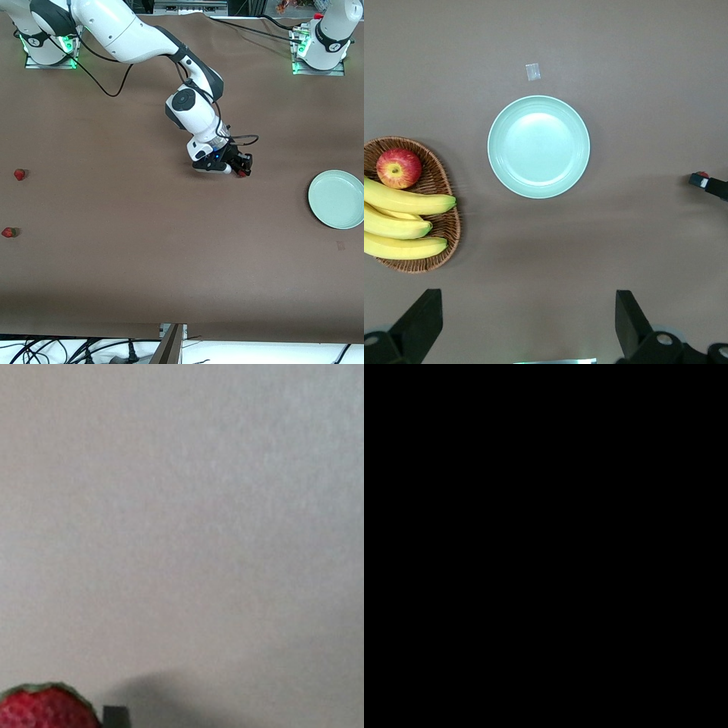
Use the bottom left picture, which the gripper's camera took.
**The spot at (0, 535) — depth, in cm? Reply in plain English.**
Relative to the camera, the spot at (0, 535) sits at a depth of 20.2 centimetres.

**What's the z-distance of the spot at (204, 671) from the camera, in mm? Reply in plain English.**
The spot at (204, 671) is at a depth of 168 millimetres.

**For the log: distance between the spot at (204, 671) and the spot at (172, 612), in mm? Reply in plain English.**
As the crow flies, the spot at (204, 671) to the spot at (172, 612) is 19 millimetres.

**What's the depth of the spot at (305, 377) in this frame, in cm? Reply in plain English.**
The z-distance from the camera to the spot at (305, 377) is 14.7 centimetres.

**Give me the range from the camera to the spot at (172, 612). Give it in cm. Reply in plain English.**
Measured from the camera, the spot at (172, 612) is 17.1 centimetres away.

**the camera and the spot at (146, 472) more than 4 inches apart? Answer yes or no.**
Yes.

